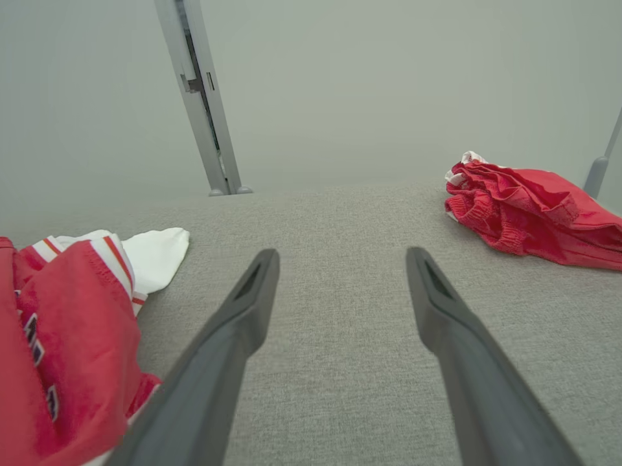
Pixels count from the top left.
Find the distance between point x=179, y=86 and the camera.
27.2 in
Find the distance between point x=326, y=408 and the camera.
7.3 in
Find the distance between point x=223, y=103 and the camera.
28.0 in
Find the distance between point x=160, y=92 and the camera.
27.4 in
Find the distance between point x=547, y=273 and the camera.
10.1 in
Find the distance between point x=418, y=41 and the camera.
25.3 in
